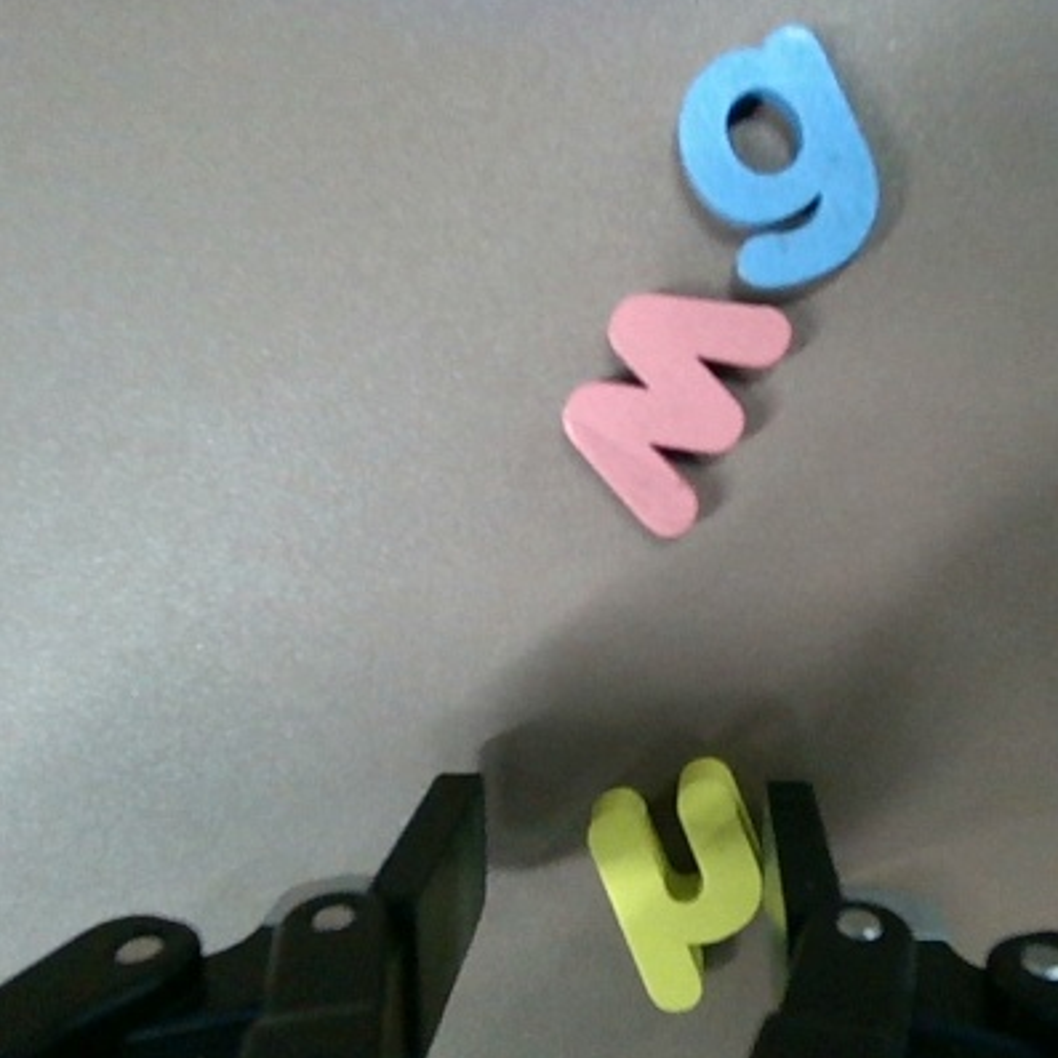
Q1. From this photo, how wide is the blue foam g-like letter, in mm?
A1. 24

Q2. If I'm looking through this camera, how far away is the blue foam g-like letter, in mm?
A2. 147

